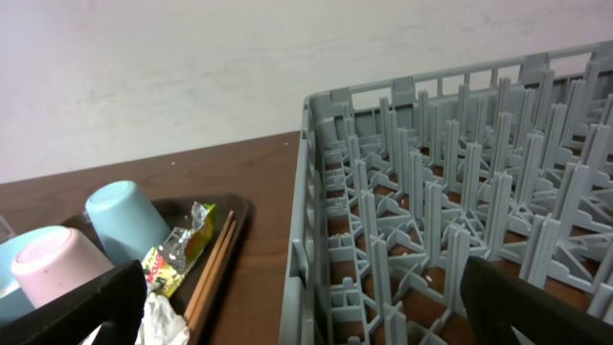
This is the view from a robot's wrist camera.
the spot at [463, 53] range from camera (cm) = 53.6
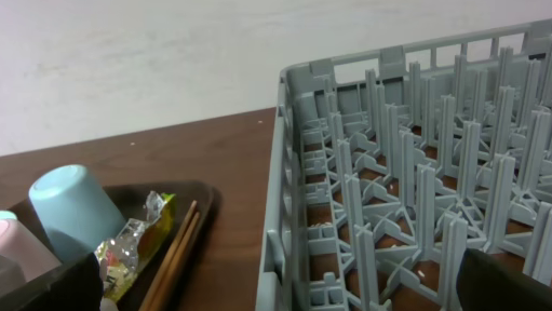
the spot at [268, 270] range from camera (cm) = 18.6
